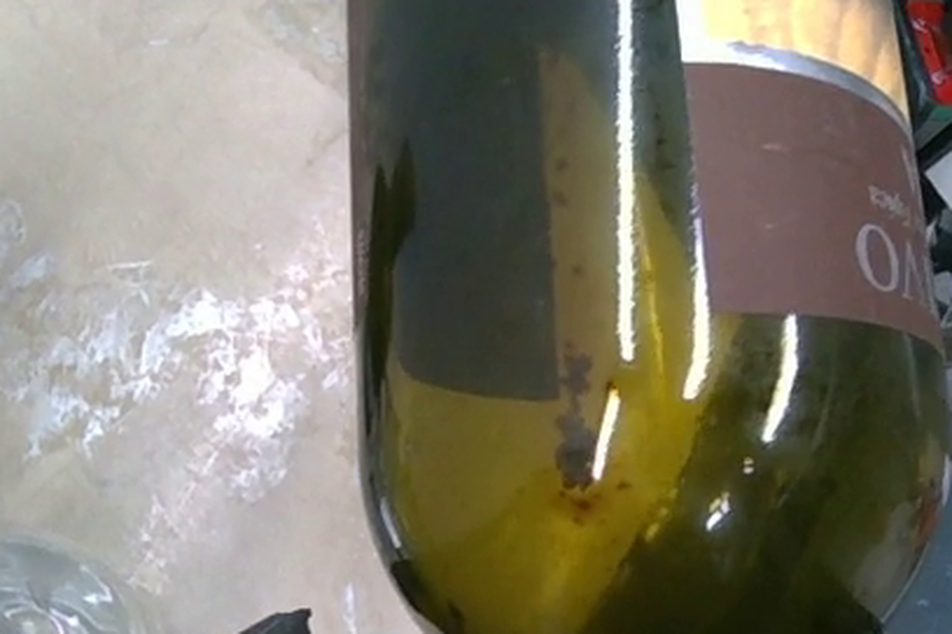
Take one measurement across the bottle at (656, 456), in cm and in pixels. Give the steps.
Actual span ≈ 6.6 cm
Opposite edges: (362, 464), (945, 449)
Apparent span = √((945 - 362)² + (464 - 449)²) = 583 px
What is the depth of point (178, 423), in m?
0.45
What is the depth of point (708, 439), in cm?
9.7
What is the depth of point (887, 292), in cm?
10.7
